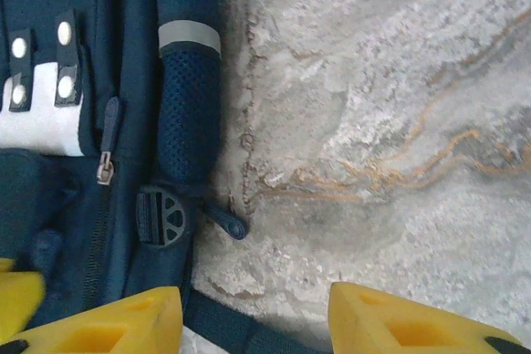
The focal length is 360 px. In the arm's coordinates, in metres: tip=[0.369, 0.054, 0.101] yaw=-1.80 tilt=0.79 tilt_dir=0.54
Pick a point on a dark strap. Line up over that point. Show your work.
Dark strap: at (260, 340)
Where the gripper would land: (362, 256)
Error right in the image ≈ -0.056 m
Error up in the image ≈ -0.048 m
Image right, in the arm's axes = (cos(yaw), sin(yaw)) = (cos(-1.80), sin(-1.80)) = (-0.227, -0.974)
Image up, in the arm's axes = (-sin(yaw), cos(yaw)) = (0.974, -0.227)
Move = error right × image right + error up × image up = -0.056 × (-0.227, -0.974) + (-0.048) × (0.974, -0.227) = (-0.034, 0.065) m
New position = tip + move = (0.369, 0.054) + (-0.034, 0.065) = (0.335, 0.119) m
Distance to move = √((-0.034)² + 0.065²) = 0.073 m
Lined up before moving (within 0.02 m)? 0.073 ≥ 0.02, so no
